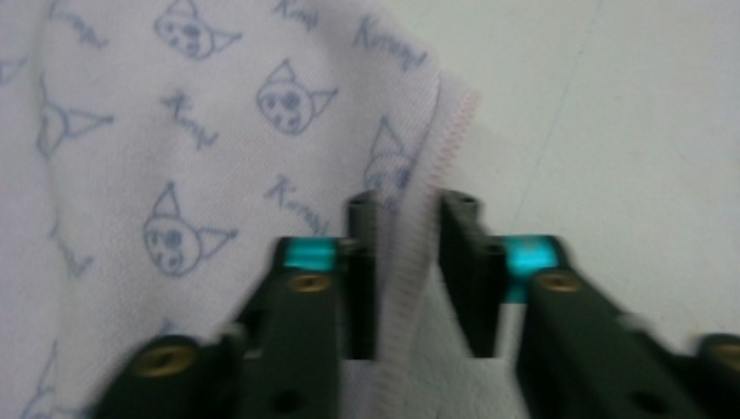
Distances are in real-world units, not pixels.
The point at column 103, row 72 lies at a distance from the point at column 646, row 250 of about 20.7 centimeters.
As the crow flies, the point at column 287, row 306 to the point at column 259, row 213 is 6.1 centimeters.
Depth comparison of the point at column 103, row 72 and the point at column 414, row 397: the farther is the point at column 103, row 72.
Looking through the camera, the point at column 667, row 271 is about 11.3 centimeters away.
